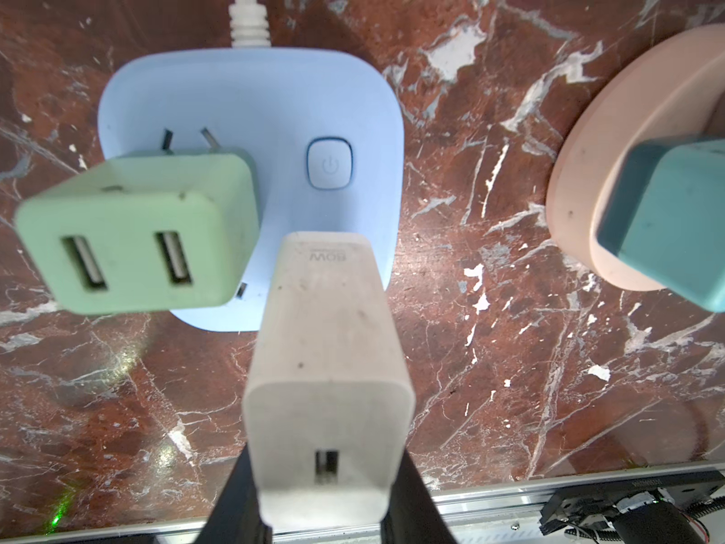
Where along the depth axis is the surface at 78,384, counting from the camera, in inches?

About 6.6in from the camera.

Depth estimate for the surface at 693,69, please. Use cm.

The camera is 11.4cm from the surface at 693,69.

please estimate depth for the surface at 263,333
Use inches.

I'd estimate 2.4in.

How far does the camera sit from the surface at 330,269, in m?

Around 0.081m.

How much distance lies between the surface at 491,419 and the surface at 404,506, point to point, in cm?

22.6cm or so.

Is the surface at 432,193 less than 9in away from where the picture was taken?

Yes

